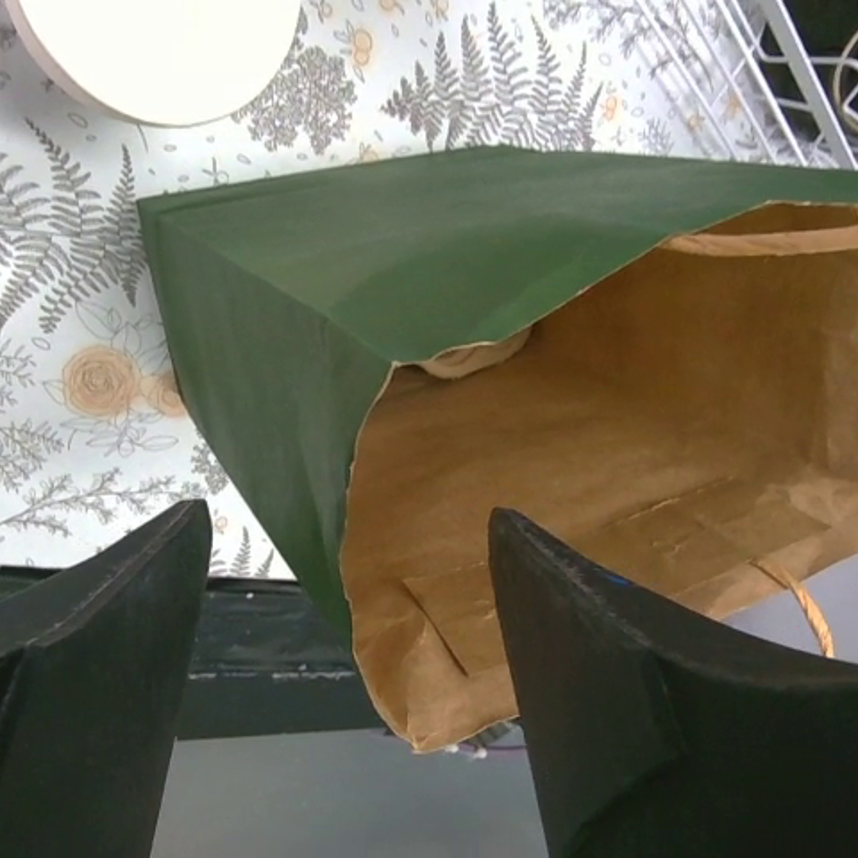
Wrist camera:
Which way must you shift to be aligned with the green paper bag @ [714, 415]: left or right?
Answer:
Right
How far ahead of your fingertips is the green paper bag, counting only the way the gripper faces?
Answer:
13 cm
